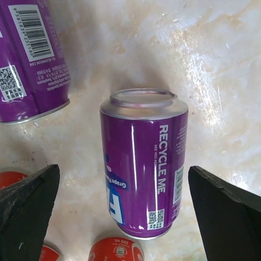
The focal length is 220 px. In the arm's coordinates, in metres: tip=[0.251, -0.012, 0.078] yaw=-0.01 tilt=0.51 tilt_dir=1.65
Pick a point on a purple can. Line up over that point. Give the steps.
Purple can: at (145, 165)
Spot straight below the gripper: (125, 165)
Gap right in the picture ≈ 0.014 m
Gap up in the picture ≈ 0.002 m
Picture right, in the arm's axes = (cos(yaw), sin(yaw)) = (cos(-0.01), sin(-0.01)) = (1.000, -0.010)
Picture up, in the arm's axes = (-sin(yaw), cos(yaw)) = (0.010, 1.000)
Move = gap right × picture right + gap up × picture up = 0.014 × (1.000, -0.010) + 0.002 × (0.010, 1.000) = (0.014, 0.002) m
Goal = tip + move = (0.251, -0.012) + (0.014, 0.002) = (0.265, -0.010) m
Length of the move = √(0.014² + 0.002²) = 0.014 m
Lined up to begin with (within 0.02 m)? 0.014 < 0.02, so yes
